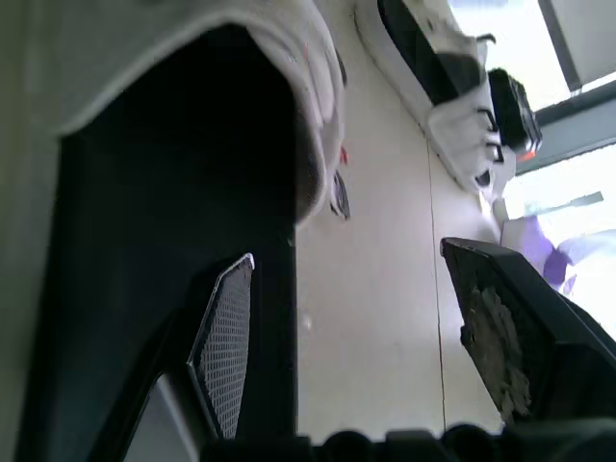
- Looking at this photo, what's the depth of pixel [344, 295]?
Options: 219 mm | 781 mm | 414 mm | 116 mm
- 219 mm
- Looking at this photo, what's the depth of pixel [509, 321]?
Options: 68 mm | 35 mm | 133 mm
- 68 mm
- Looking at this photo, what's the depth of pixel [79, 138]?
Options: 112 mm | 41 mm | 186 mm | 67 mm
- 112 mm
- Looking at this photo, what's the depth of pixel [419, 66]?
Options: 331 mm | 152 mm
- 331 mm
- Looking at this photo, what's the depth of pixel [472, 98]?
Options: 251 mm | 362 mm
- 362 mm
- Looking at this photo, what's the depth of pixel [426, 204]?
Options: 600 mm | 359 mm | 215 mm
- 359 mm
